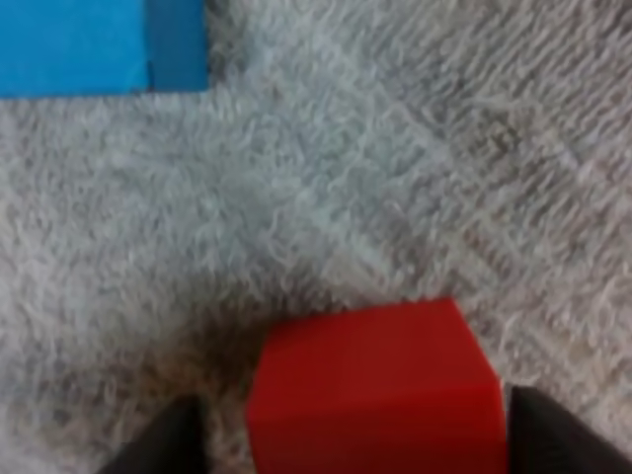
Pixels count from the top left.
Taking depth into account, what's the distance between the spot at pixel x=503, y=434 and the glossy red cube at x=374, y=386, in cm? Around 2.2 cm.
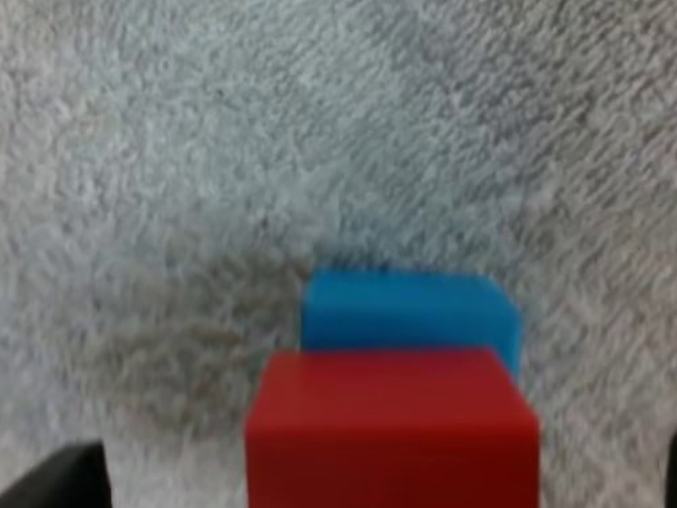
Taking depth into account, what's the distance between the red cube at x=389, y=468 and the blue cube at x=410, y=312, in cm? Around 4.3 cm.
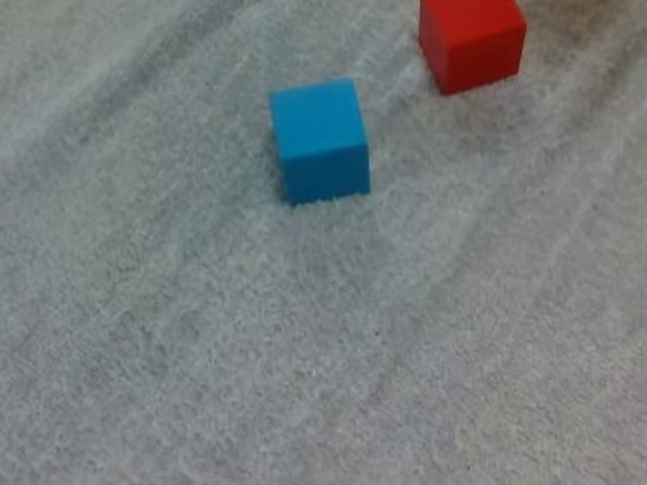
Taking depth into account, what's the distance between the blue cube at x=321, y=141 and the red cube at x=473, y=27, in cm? Around 8.5 cm.
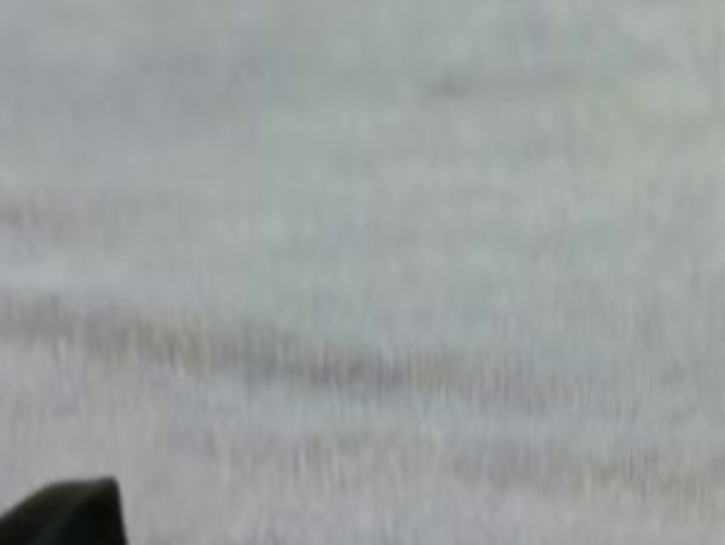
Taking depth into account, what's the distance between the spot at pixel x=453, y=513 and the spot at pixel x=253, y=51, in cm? Around 25.3 cm.
